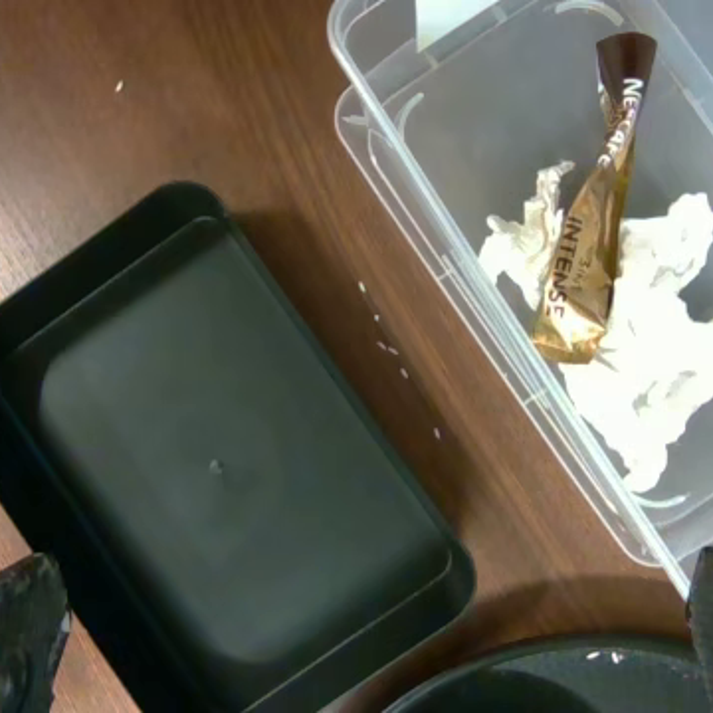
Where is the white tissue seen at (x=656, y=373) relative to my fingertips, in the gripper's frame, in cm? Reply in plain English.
Move the gripper 14.5cm right, 8.5cm down and 23.1cm forward.
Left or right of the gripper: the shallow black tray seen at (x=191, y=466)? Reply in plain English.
Easy: left.
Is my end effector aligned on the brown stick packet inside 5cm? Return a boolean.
false
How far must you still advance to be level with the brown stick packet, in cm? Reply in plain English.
About 23.7cm, forward only.
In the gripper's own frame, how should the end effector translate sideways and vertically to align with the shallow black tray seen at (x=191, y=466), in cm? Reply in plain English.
It's 11.1cm left and 14.7cm down.
